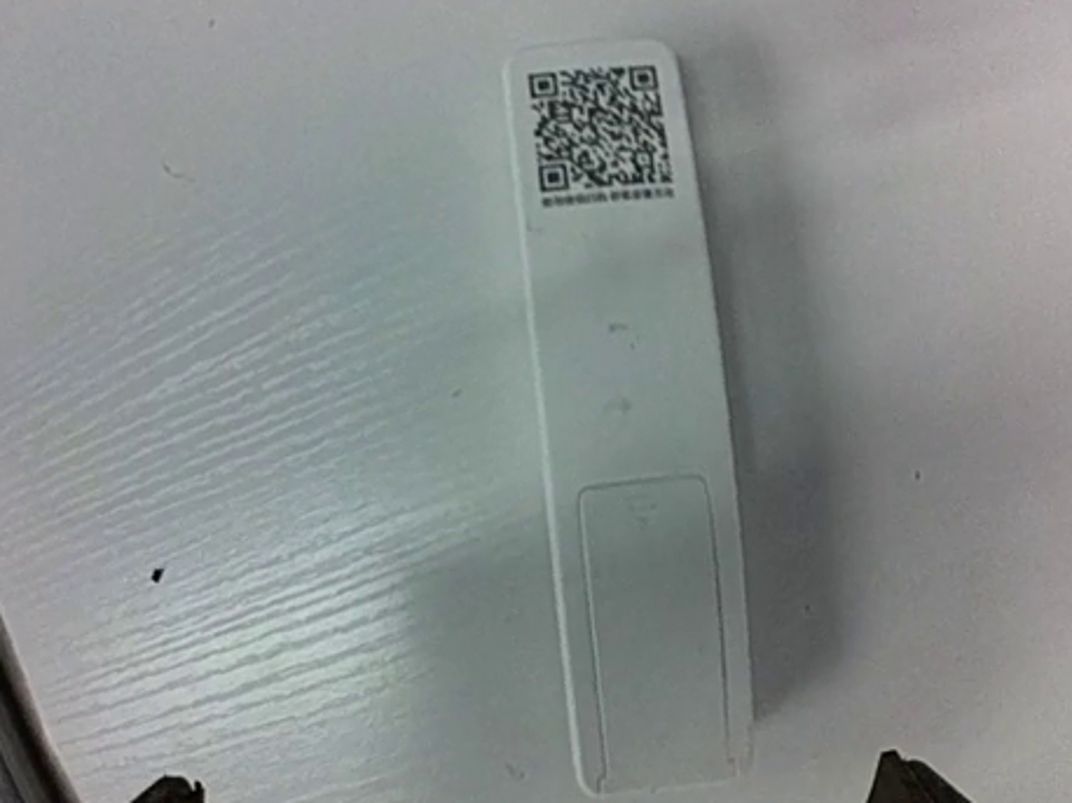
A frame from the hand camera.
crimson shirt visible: no
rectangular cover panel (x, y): (663, 616)
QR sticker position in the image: (602, 136)
